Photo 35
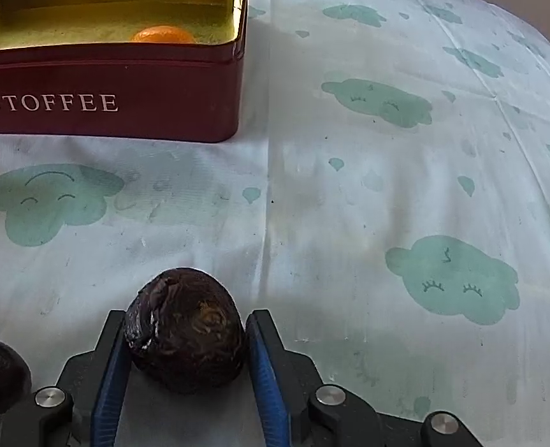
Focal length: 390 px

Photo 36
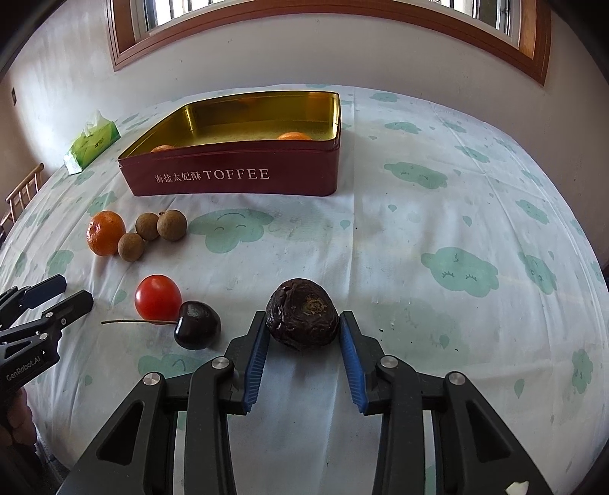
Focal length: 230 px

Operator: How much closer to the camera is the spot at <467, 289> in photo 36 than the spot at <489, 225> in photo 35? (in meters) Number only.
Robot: 0.046
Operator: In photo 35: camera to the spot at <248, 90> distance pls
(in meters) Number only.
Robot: 0.213
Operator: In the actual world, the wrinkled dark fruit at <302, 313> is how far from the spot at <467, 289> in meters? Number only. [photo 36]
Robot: 0.120
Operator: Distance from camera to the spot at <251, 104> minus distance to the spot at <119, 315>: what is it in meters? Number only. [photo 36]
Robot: 0.155
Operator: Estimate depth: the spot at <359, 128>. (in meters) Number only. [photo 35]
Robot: 0.208
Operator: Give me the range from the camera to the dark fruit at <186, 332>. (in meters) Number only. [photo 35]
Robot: 0.100
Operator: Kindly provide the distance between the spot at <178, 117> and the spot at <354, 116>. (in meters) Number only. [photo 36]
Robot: 0.273
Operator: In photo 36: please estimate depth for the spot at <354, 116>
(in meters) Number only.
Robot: 0.315
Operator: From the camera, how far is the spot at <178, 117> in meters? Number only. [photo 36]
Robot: 0.268
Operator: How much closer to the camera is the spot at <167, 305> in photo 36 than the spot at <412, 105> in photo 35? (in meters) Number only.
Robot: 0.119
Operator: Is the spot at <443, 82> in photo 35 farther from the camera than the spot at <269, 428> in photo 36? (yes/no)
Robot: Yes.
